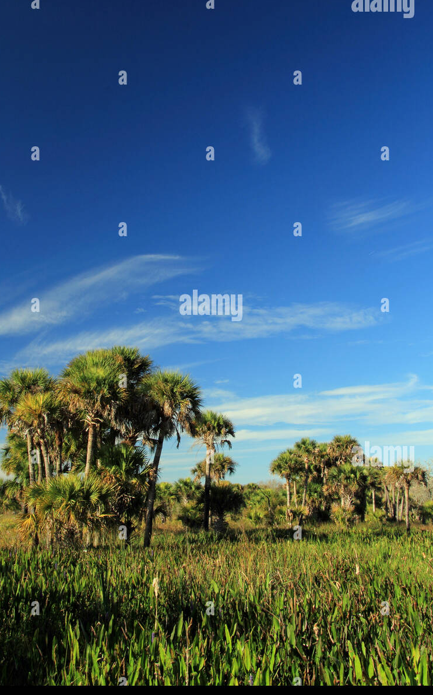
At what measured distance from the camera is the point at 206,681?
15.0ft

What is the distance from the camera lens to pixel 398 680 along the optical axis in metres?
4.55

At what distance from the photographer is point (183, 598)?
841 centimetres

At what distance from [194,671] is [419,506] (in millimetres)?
74401

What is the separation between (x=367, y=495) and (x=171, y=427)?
55324 mm

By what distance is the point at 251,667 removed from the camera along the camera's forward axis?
456cm

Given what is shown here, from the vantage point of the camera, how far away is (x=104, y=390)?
22.6 m

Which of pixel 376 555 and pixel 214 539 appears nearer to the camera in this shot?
pixel 376 555

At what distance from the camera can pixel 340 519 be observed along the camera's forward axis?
4641 centimetres

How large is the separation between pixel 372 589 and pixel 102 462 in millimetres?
16113

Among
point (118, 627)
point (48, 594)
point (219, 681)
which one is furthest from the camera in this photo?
point (48, 594)

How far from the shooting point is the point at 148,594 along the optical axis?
27.5 ft

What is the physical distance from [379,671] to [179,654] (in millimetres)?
2109

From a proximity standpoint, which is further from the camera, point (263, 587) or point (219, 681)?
point (263, 587)

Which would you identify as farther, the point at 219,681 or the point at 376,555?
the point at 376,555

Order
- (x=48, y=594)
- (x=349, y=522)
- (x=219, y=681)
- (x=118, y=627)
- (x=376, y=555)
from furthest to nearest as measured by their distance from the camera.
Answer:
1. (x=349, y=522)
2. (x=376, y=555)
3. (x=48, y=594)
4. (x=118, y=627)
5. (x=219, y=681)

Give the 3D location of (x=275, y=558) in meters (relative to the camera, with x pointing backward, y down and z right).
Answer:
(-14.82, 6.82, 1.88)

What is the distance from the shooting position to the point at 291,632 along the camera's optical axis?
5.43 m

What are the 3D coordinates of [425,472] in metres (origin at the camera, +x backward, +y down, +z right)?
(-49.43, 13.53, 22.43)

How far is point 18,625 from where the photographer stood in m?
7.16

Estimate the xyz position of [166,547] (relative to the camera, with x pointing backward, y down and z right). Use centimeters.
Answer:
(-2016, 881, -221)

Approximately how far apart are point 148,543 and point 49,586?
51.2 ft
